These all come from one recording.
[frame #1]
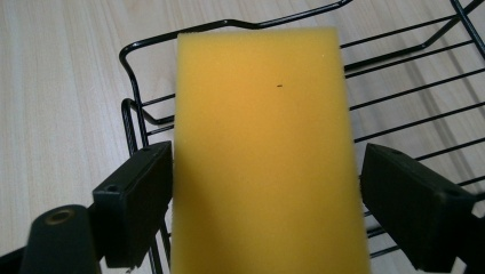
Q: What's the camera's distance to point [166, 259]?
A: approx. 144 mm
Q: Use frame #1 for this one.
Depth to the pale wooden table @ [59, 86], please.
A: approx. 178 mm
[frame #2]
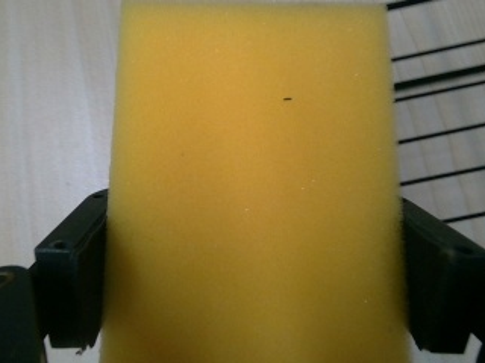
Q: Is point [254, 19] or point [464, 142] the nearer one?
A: point [254, 19]
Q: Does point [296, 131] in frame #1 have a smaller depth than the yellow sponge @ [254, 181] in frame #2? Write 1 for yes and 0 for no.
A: 0
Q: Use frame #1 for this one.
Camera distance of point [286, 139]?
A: approx. 95 mm
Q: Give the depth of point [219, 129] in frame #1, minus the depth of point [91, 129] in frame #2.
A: -78 mm
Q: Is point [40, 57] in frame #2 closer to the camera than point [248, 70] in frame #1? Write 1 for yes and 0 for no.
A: 0
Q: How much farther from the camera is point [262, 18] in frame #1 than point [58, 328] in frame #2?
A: 120 mm
